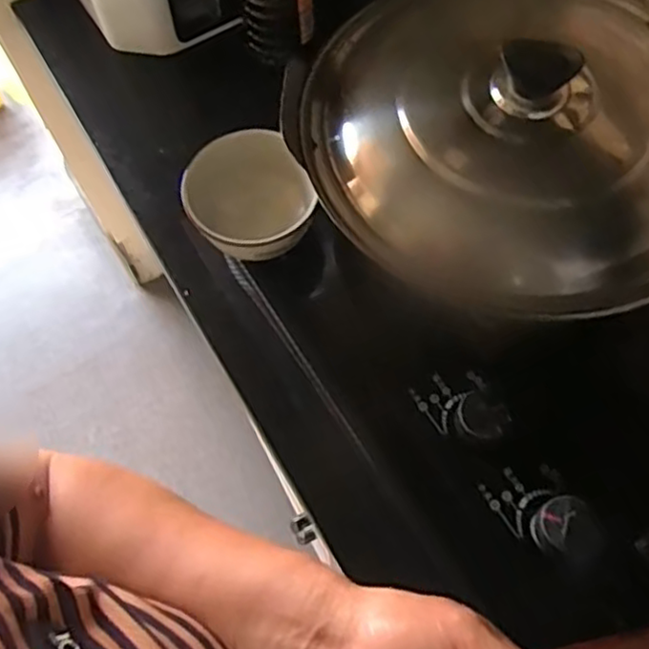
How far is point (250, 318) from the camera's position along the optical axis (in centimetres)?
62.2

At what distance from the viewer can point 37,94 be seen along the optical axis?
0.937 metres

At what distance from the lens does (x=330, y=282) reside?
0.747 metres

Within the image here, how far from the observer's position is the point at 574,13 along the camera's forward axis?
0.573 m

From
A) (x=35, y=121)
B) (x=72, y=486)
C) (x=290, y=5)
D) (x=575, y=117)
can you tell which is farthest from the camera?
(x=35, y=121)

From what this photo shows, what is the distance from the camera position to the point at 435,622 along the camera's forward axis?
1.039 ft

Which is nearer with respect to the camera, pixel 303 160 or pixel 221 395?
pixel 303 160

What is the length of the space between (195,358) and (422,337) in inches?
27.64

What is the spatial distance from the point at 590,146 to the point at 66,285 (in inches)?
48.73

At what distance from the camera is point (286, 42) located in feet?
2.273

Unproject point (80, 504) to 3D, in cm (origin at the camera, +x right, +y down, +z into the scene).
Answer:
(-13.0, 9.4, 36.6)

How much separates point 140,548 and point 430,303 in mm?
472

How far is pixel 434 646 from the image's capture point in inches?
12.30

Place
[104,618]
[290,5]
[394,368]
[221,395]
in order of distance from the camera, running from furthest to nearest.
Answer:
1. [221,395]
2. [394,368]
3. [290,5]
4. [104,618]

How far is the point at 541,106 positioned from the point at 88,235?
1.216m

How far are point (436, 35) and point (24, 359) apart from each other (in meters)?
1.159

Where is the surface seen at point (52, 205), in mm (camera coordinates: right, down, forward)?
(-632, -275, 1523)

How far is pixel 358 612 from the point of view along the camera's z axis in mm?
328

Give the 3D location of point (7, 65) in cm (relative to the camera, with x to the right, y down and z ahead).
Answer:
(-86.6, -70.5, 174.5)

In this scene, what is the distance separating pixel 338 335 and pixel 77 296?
877mm

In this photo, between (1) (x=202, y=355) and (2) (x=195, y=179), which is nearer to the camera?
(2) (x=195, y=179)

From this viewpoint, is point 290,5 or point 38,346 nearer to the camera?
point 290,5

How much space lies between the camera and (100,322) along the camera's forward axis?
4.712ft
